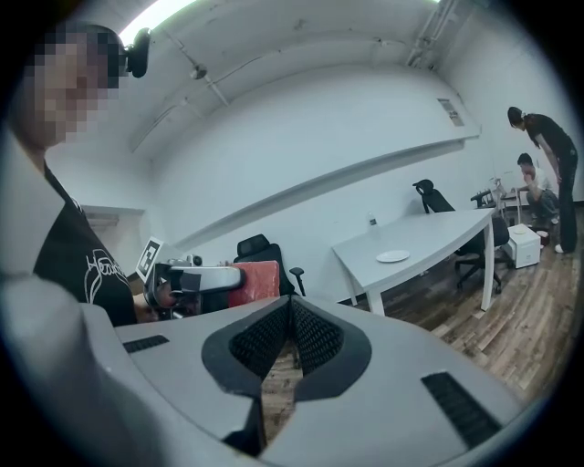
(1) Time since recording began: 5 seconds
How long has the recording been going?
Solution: The recording has been going for 5 seconds.
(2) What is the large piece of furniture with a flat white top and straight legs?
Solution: It is a table.
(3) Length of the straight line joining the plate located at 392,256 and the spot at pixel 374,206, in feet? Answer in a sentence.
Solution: My estimate is 3.3 ft.
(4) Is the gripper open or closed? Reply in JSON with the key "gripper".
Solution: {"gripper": "open"}
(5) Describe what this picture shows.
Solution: A fisheye view over a gripper shows a white-walled room with a table, office chairs, a wood-look floor and several people, one of them close by on the left with a blurred face.
